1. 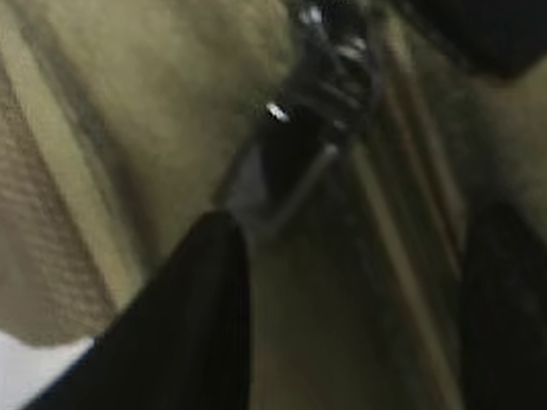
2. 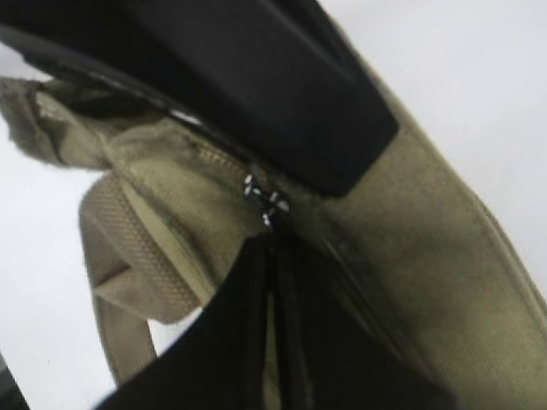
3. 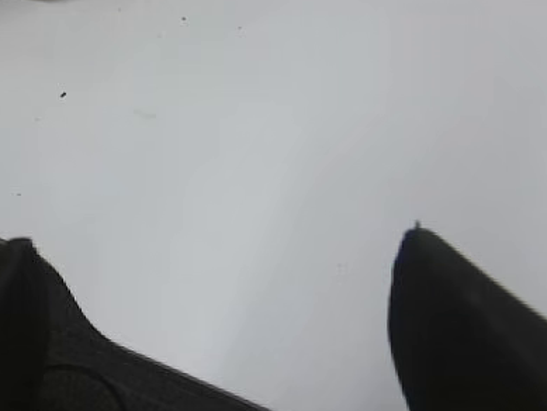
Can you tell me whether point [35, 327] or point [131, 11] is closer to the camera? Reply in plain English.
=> Point [35, 327] is closer.
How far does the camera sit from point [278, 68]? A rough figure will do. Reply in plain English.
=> About 374 millimeters.
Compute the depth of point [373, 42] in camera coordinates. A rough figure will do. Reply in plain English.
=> It's roughly 380 millimeters from the lens.
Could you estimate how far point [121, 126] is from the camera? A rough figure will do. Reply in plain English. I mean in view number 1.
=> It's 136 millimeters away.
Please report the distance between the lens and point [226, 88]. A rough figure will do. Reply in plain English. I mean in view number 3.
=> About 370 millimeters from the camera.
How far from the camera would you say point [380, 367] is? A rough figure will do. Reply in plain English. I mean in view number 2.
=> That's 66 millimeters.
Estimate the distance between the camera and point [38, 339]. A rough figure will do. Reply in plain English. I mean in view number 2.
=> 316 millimeters.
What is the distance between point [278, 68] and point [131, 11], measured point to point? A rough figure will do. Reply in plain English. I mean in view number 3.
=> I get 94 millimeters.
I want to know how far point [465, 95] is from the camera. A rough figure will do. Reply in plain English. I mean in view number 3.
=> Estimated at 367 millimeters.
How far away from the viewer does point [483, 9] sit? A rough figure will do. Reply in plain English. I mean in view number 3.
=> Estimated at 387 millimeters.
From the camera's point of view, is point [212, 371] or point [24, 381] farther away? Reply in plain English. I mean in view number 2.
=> Point [24, 381] is further.
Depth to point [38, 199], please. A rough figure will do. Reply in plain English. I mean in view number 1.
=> Close to 143 millimeters.
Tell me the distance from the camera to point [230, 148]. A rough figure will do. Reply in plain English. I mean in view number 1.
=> I'd say 133 millimeters.
